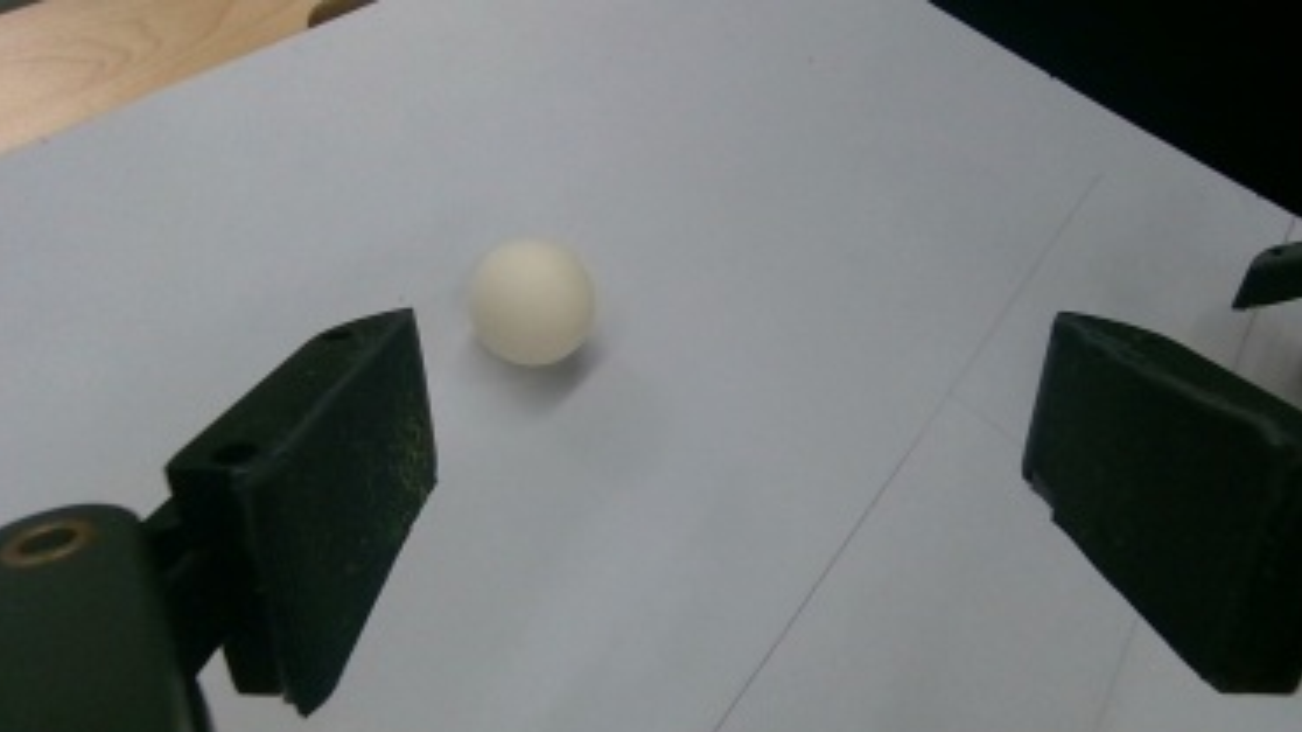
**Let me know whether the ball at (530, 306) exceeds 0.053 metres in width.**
No.

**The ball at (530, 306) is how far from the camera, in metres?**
Around 0.228 metres.

